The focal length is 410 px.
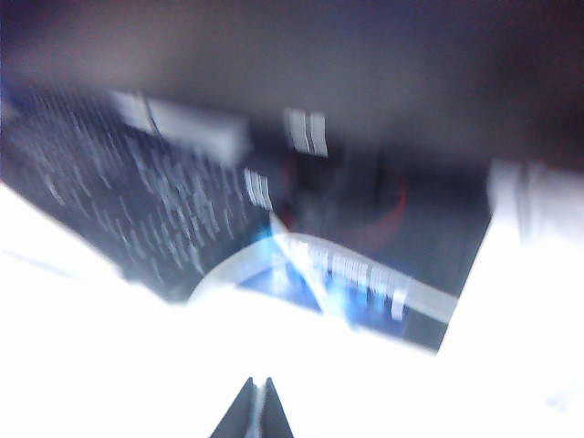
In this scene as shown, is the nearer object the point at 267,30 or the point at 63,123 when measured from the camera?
the point at 267,30

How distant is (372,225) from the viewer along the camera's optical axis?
390mm

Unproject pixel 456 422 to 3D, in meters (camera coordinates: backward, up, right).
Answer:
(-0.291, -0.143, 0.111)

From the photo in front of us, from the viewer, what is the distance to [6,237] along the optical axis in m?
0.444

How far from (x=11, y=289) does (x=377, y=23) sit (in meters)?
0.407

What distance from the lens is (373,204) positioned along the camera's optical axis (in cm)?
38.8

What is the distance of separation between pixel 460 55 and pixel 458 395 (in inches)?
9.22

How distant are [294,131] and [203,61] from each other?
0.073m

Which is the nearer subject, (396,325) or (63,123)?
(396,325)

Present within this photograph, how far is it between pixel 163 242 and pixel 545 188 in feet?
1.232

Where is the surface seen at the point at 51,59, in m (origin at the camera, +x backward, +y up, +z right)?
(-0.322, 0.122, -0.190)

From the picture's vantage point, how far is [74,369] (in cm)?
34.5

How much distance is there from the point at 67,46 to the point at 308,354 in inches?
11.58

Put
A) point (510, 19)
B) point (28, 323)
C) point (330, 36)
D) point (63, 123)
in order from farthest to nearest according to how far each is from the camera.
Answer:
point (63, 123) → point (28, 323) → point (330, 36) → point (510, 19)

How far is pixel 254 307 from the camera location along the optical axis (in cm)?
36.1

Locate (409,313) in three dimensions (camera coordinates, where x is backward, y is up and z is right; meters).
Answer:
(-0.342, -0.079, 0.092)

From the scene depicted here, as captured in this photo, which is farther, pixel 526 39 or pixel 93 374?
pixel 93 374

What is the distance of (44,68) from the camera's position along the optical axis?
33.3 centimetres

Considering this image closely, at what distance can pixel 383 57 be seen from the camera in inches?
8.55

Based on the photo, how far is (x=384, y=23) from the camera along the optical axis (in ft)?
0.665

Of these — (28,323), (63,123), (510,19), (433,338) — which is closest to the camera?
(510,19)

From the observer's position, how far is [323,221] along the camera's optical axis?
0.396 meters

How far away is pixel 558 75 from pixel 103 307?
0.382 meters
